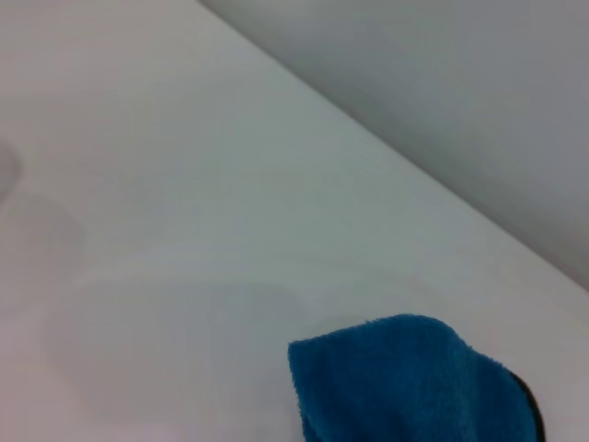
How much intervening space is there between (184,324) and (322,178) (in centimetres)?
12.6

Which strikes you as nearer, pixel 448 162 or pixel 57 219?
pixel 57 219

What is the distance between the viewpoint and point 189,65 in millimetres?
377

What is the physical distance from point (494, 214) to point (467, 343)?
13.3cm

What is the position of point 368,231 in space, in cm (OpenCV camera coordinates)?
(3.6, 0.5, 29.6)

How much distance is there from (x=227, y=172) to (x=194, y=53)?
126 millimetres

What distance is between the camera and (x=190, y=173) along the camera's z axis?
30.0cm

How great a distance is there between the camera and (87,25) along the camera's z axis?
38.7 cm

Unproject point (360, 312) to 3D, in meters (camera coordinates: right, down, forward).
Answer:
(0.027, 0.042, 0.256)

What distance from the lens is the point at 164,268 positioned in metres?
0.252

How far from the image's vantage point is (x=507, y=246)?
311mm

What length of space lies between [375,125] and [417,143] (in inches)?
1.43

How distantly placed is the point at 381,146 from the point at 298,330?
0.513ft

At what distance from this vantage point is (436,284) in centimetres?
27.9

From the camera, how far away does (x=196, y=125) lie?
331 millimetres

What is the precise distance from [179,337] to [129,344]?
19mm

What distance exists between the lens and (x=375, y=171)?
0.335 m

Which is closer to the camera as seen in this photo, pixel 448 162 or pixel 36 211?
pixel 36 211

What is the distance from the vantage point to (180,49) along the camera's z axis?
0.390m

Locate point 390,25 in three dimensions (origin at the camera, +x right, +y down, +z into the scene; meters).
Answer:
(0.059, -0.128, 0.365)
